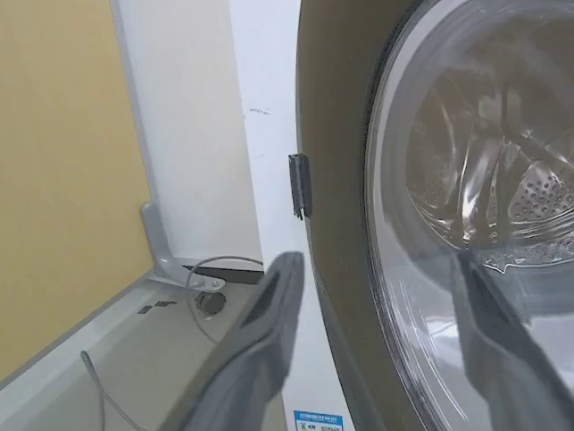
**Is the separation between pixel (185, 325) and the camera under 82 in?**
Yep

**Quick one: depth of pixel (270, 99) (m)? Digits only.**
0.436

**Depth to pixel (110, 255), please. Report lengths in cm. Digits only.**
108.8

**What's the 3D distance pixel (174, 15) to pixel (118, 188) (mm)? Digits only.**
398

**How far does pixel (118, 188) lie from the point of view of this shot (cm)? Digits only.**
109.2

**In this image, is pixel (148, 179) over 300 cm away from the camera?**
Nope

